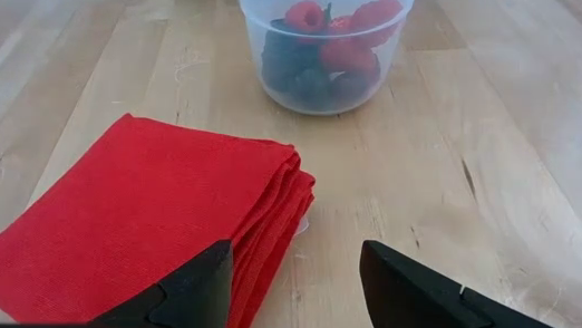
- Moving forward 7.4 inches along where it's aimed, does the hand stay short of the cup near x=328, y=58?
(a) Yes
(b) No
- b
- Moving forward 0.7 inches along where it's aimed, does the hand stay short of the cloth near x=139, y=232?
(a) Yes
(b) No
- a
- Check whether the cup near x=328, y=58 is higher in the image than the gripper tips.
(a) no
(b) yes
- b
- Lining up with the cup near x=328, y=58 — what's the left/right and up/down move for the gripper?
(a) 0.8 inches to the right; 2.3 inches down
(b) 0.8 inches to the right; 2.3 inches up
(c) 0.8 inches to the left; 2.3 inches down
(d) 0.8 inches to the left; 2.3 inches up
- b
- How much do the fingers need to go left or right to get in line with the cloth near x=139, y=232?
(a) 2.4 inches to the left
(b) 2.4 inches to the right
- a
